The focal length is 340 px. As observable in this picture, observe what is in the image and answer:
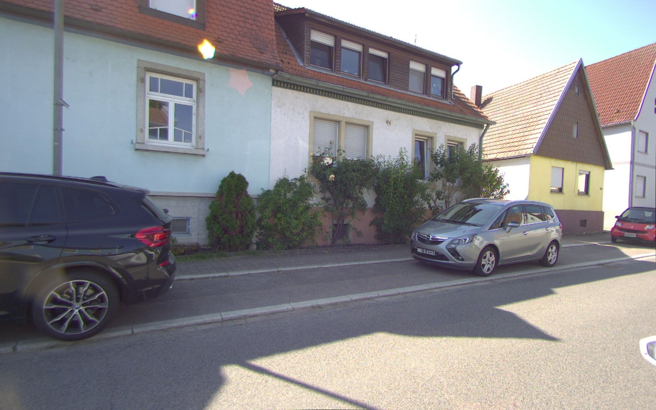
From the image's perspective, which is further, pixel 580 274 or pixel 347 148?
pixel 347 148

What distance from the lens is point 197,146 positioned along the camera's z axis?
8.24m

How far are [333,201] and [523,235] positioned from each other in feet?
16.5

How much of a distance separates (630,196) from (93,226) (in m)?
28.0

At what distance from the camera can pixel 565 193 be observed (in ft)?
56.1

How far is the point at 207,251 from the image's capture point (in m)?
7.77

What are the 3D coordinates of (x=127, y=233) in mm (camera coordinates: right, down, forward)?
(-2204, 276, 3645)

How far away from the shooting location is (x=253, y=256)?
25.7 feet

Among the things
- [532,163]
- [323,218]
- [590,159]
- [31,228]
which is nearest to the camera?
[31,228]

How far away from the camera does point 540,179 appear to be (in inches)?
628

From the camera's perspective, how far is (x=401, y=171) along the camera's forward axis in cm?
1051

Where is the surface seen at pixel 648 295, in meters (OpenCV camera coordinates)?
(5.60, 1.48, 5.91)

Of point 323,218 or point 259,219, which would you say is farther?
point 323,218

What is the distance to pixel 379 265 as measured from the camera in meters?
7.63

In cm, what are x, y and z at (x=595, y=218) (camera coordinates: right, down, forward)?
(1478, 58, 1877)

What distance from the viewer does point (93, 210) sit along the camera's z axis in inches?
139

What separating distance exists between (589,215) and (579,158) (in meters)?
3.22

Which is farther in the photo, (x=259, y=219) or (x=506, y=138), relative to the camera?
(x=506, y=138)

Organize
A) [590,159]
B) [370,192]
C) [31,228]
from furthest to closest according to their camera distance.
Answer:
[590,159] > [370,192] > [31,228]

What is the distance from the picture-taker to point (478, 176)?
11.3 metres

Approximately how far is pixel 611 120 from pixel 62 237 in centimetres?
2771

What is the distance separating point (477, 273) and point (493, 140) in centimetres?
1269

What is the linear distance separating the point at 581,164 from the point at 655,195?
37.1 ft
